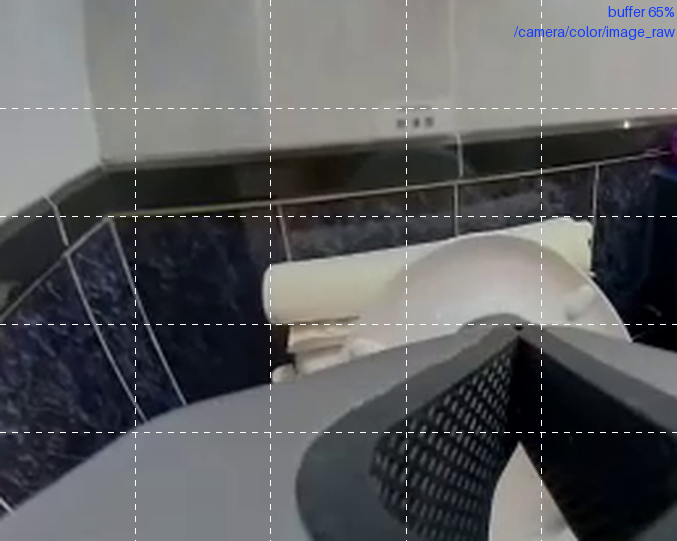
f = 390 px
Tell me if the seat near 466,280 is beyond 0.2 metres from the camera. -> yes
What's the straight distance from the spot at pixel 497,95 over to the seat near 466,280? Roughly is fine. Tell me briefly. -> About 0.26 metres.
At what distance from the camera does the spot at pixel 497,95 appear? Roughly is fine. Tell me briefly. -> 0.45 metres from the camera.
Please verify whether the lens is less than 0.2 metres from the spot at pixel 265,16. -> no
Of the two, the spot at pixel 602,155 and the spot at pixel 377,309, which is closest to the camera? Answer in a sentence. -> The spot at pixel 377,309 is the nearer one.
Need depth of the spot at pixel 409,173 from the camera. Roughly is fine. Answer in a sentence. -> It's roughly 0.50 metres from the lens.
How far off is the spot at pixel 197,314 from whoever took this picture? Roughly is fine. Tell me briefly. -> Looks like 0.63 metres.
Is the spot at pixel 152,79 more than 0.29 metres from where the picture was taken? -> yes
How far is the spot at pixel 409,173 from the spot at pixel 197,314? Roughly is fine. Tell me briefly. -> Somewhere around 0.37 metres.
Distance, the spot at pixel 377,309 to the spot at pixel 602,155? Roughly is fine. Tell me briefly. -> Somewhere around 0.41 metres.
